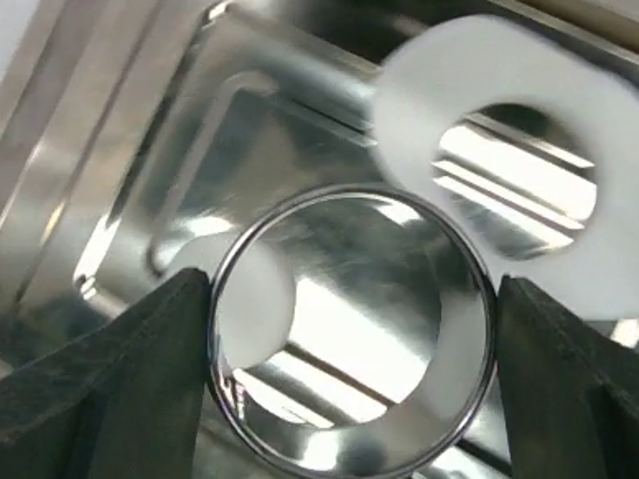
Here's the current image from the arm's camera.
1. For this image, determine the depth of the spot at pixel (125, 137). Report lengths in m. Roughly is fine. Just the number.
0.30
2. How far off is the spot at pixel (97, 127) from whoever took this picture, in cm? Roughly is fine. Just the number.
30
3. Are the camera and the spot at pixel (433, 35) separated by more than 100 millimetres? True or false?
True
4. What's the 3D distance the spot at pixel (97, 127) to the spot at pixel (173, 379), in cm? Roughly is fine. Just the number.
21
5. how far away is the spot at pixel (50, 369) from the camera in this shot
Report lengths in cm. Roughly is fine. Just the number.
10
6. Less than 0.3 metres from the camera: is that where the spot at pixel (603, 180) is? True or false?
True
